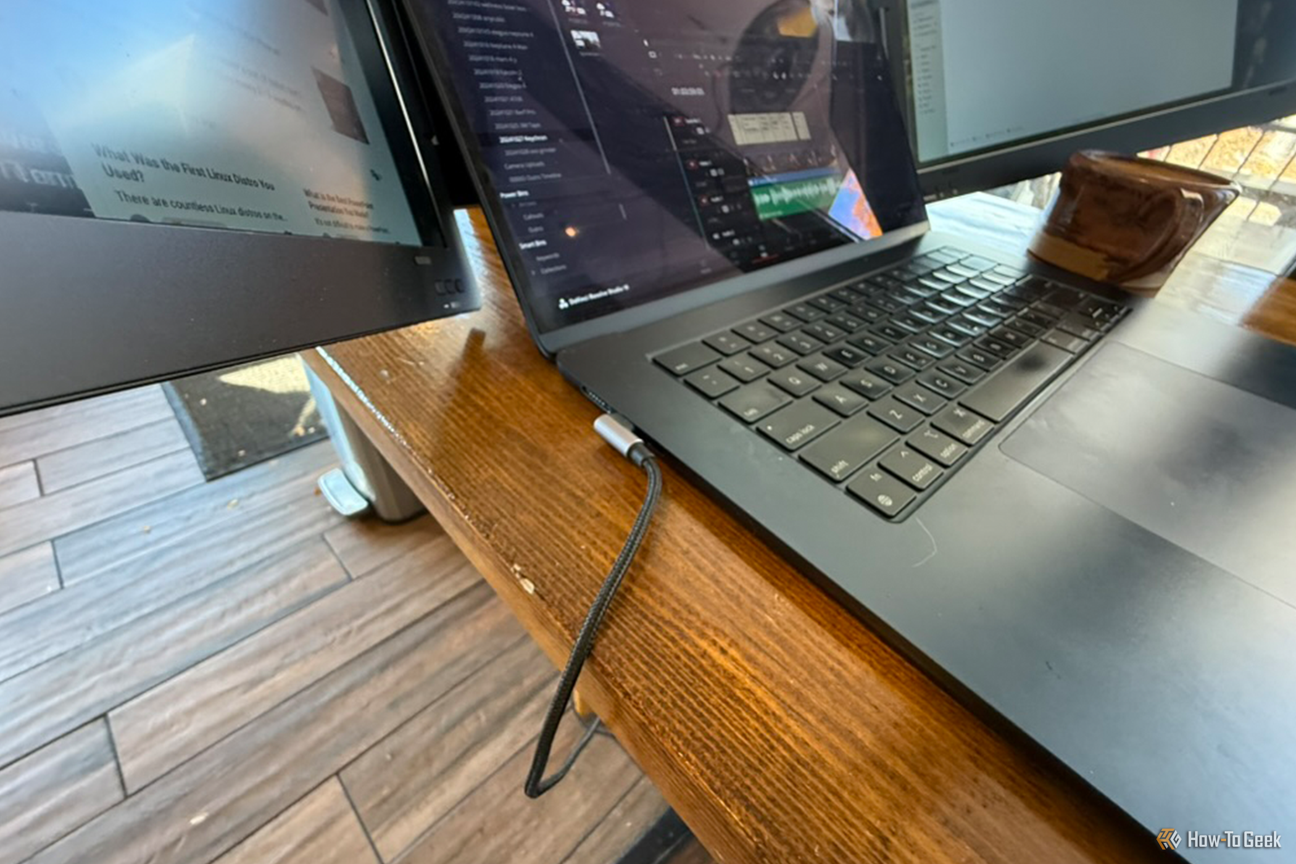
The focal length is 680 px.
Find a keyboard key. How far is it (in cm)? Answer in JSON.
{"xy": [1016, 381], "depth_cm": 31.0}
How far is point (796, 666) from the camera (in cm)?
21.1
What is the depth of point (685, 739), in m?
0.20
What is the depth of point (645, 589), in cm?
23.0
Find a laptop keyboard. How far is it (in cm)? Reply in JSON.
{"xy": [895, 368], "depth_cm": 31.0}
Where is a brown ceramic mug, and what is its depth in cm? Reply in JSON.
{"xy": [1129, 218], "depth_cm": 39.9}
